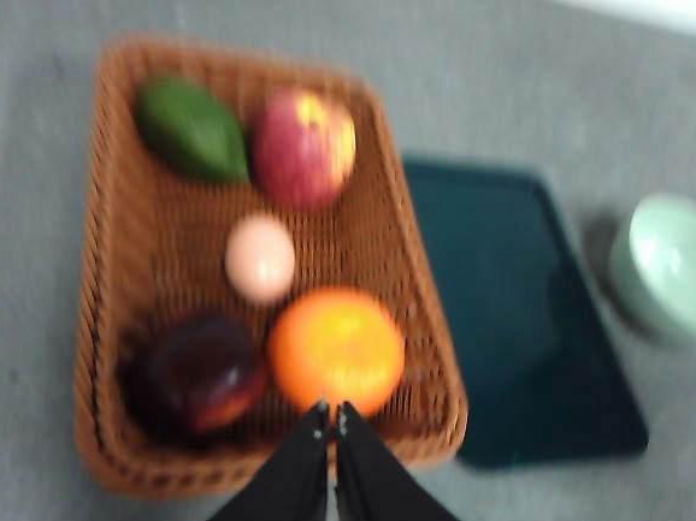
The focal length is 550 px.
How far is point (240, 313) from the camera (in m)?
0.348
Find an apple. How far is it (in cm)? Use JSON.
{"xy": [302, 147], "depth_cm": 34.4}
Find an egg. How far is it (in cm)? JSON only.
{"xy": [261, 256], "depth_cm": 32.5}
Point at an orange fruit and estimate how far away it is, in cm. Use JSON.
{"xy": [337, 349], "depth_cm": 28.7}
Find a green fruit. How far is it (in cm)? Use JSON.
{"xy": [190, 128], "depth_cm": 34.3}
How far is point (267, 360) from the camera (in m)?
0.304
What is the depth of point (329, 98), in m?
0.411
